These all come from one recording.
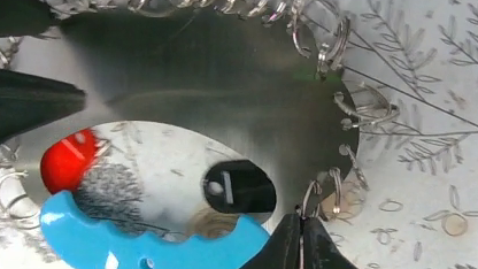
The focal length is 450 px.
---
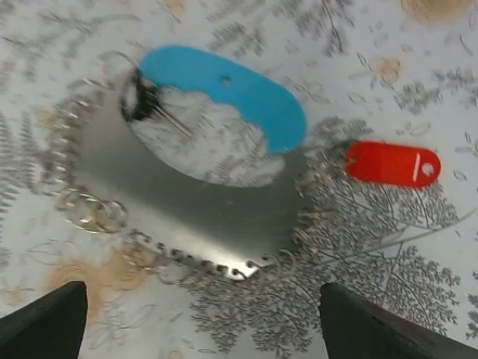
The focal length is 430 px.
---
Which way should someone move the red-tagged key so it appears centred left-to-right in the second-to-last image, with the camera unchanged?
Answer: right
